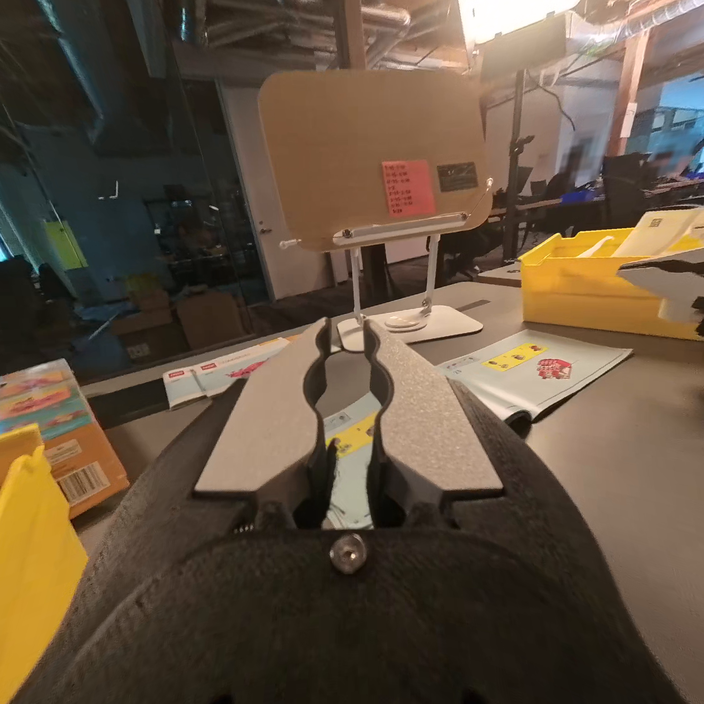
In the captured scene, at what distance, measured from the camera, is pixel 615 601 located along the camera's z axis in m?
0.048

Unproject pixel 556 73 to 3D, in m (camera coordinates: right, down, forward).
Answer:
(3.343, -4.556, 4.838)

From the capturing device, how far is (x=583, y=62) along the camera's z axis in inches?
186.22

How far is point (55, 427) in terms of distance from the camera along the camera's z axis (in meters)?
0.228

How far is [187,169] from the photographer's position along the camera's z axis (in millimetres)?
3665

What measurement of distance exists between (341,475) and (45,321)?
13.334 ft

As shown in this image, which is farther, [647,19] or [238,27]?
[647,19]

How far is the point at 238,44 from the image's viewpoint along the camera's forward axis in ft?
9.731

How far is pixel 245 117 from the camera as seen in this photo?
131.84 inches

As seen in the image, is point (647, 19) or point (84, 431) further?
point (647, 19)

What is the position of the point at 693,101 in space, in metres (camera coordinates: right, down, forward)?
(5.025, -3.689, 4.341)

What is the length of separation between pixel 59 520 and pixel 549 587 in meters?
0.214

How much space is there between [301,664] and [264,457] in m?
0.038

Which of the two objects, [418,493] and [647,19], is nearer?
[418,493]

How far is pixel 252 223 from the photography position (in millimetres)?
3710

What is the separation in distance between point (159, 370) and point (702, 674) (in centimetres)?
58.2

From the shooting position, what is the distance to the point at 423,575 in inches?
1.87
